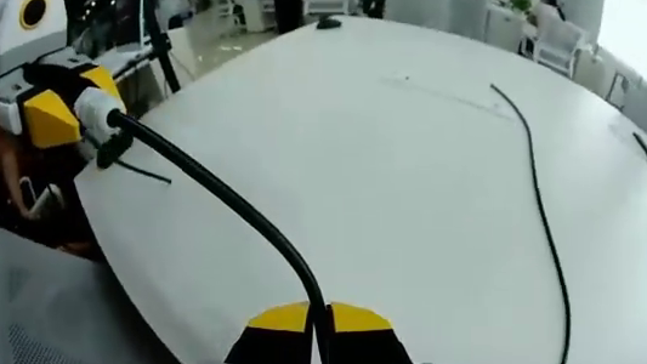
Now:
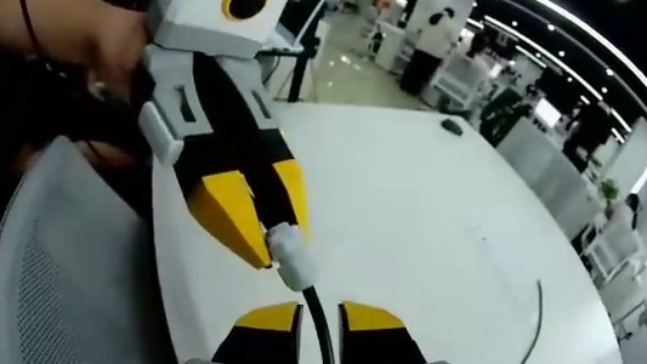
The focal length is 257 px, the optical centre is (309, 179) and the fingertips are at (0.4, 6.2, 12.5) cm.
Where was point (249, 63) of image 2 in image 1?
[63, 50]
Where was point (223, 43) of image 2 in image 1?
[36, 47]
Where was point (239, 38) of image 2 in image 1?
[44, 37]
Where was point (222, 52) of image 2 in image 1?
[39, 54]
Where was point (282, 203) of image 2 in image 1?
[83, 84]
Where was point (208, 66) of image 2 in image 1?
[34, 67]
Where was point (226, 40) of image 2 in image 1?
[36, 44]
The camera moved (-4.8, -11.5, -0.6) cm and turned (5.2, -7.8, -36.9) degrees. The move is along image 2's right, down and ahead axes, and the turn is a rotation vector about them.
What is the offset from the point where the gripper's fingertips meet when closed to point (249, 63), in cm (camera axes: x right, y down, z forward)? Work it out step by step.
Match in image 1: (63, 50)
Lens distortion: too large to triangulate
Depth by eye ≈ 16.5 cm
Right of the camera ≈ -4.2 cm
Down from the camera ≈ -8.1 cm
From the fingertips = (right, down, depth) - fingertips = (-4.2, -8.1, 16.5) - (0.4, 6.2, 12.5) = (-4.6, -14.3, 4.0) cm
Between the fingers? no
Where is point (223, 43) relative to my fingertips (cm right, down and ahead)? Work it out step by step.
Match in image 1: (36, 47)
Lens distortion: too large to triangulate
Depth by eye ≈ 13.9 cm
Right of the camera ≈ -5.4 cm
Down from the camera ≈ -8.6 cm
From the fingertips = (right, down, depth) - fingertips = (-5.4, -8.6, 13.9) - (0.4, 6.2, 12.5) = (-5.8, -14.8, 1.4) cm
Between the fingers? no
